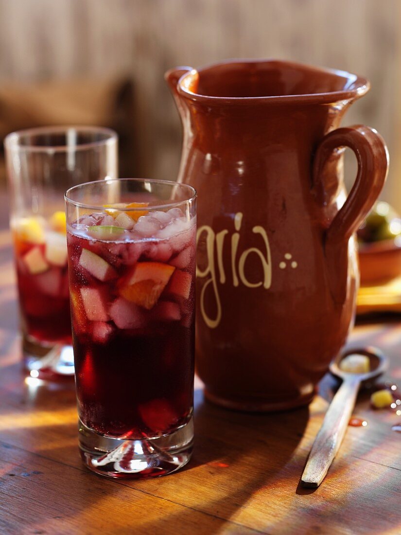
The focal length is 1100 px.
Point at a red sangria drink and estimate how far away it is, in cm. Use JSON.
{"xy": [132, 324], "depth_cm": 59.2}
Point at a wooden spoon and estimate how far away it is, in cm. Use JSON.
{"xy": [338, 415], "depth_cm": 65.8}
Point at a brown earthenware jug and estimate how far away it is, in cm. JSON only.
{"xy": [272, 223], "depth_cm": 64.4}
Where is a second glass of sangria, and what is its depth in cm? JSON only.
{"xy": [47, 231], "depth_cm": 74.2}
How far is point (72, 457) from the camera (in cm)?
62.9
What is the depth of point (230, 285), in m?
0.65
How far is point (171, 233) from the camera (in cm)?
59.2
